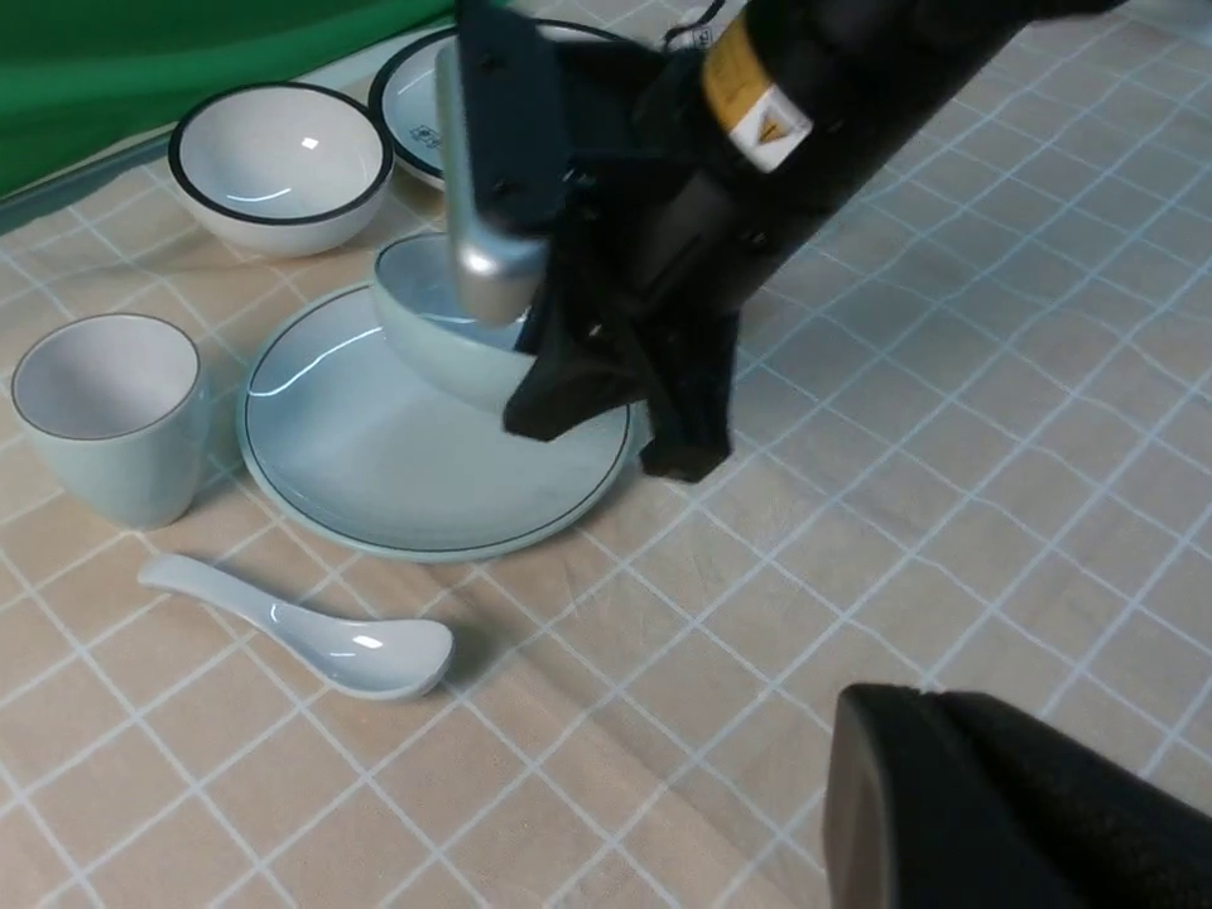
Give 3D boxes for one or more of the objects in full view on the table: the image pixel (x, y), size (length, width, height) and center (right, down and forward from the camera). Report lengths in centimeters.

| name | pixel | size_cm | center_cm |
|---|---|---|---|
| white soup spoon | [393, 659] | [13.1, 2.9, 1.9] | [-12.5, 6.8, 44.1] |
| light blue cup | [115, 405] | [7.1, 7.1, 7.8] | [-19.8, -0.6, 45.7] |

